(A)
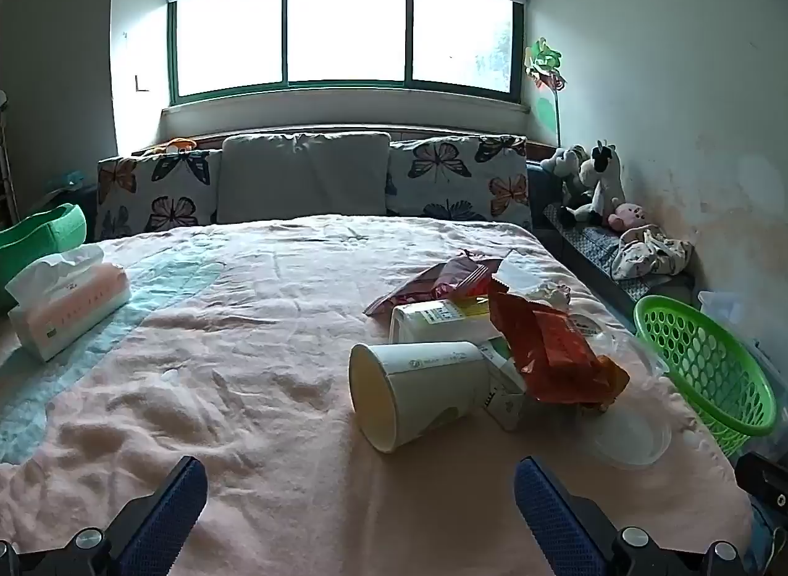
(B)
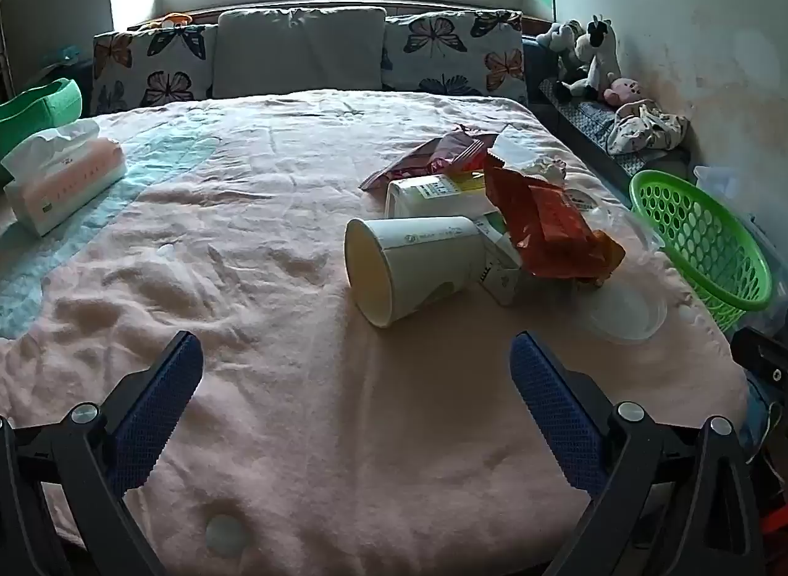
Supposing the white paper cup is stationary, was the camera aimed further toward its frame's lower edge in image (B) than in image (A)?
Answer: yes
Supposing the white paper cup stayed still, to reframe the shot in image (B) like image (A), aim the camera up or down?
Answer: up
